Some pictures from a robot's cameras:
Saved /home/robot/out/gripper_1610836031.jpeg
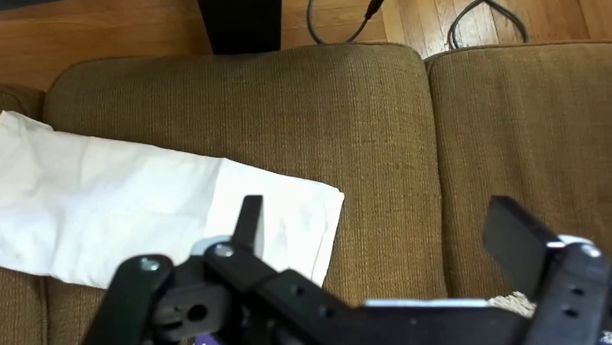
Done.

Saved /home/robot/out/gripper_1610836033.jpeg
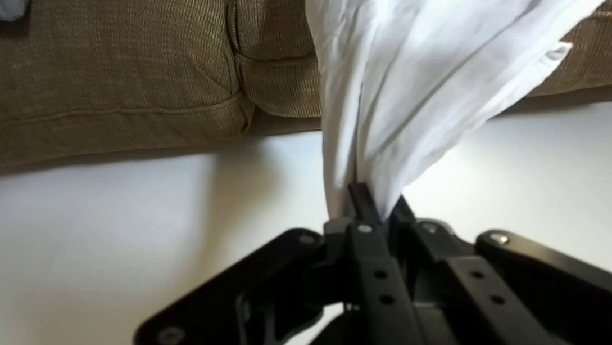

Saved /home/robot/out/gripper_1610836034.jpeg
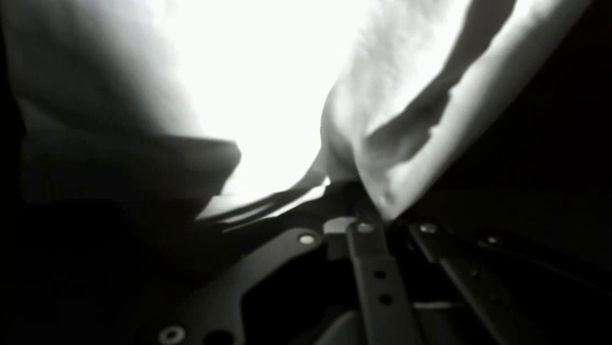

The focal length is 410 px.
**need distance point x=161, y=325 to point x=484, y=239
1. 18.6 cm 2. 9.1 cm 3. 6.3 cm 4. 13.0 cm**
2. 9.1 cm

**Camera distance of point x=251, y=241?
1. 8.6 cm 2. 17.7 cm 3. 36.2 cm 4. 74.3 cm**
2. 17.7 cm

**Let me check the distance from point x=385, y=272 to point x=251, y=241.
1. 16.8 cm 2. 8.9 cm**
2. 8.9 cm

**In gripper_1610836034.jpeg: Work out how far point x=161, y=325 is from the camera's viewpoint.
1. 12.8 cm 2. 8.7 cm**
2. 8.7 cm

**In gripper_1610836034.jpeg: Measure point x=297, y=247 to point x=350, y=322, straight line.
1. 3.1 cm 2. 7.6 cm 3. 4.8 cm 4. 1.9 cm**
1. 3.1 cm

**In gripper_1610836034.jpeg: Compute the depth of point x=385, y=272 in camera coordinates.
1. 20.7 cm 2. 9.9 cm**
2. 9.9 cm

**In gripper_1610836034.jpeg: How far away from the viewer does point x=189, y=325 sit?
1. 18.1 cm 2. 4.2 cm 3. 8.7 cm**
3. 8.7 cm

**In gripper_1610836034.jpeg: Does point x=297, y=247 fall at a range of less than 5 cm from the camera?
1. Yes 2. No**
2. No

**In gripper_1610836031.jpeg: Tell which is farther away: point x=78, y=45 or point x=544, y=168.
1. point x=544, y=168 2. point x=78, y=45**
2. point x=78, y=45

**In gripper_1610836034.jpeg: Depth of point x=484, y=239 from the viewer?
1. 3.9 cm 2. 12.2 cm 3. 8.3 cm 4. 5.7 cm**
2. 12.2 cm

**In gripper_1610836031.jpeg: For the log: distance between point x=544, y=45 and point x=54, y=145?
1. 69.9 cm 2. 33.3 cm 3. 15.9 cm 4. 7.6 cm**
1. 69.9 cm

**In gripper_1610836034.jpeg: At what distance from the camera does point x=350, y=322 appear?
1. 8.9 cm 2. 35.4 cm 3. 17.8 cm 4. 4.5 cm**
1. 8.9 cm

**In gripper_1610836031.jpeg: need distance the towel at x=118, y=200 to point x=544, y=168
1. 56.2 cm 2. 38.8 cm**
1. 56.2 cm

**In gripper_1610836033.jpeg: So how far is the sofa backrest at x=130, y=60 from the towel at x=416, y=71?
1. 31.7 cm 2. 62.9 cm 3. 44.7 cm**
3. 44.7 cm

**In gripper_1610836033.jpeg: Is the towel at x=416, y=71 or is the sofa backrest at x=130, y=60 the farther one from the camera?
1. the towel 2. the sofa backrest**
2. the sofa backrest

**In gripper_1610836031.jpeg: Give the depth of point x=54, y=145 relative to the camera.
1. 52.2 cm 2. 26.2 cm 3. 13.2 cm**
1. 52.2 cm

